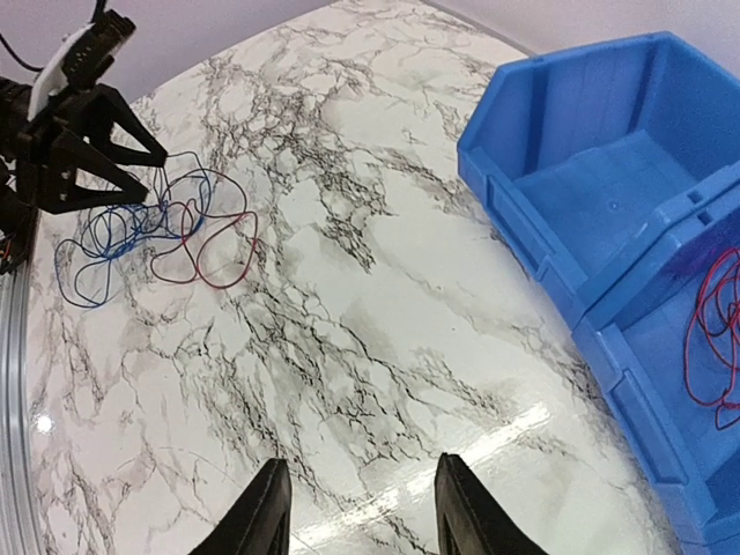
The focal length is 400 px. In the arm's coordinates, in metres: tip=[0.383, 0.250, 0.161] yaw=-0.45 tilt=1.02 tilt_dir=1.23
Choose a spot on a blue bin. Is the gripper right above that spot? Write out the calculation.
Blue bin: pixel (597, 145)
Going straight down, the gripper lands at: (405, 489)
Error right in the image ≈ 0.203 m
Error up in the image ≈ 0.262 m
Image right, in the arm's axes = (cos(yaw), sin(yaw)) = (cos(-0.45), sin(-0.45)) = (0.900, -0.435)
Image up, in the arm's axes = (-sin(yaw), cos(yaw)) = (0.435, 0.900)
Move = error right · image right + error up · image up = 0.203 · (0.900, -0.435) + 0.262 · (0.435, 0.900) = (0.297, 0.147) m
Target = tip + move = (0.383, 0.250) + (0.297, 0.147) = (0.680, 0.397) m
Length of the move = √(0.297² + 0.147²) = 0.331 m
Lined up (within 0.02 m)? 0.331 ≥ 0.02, so no
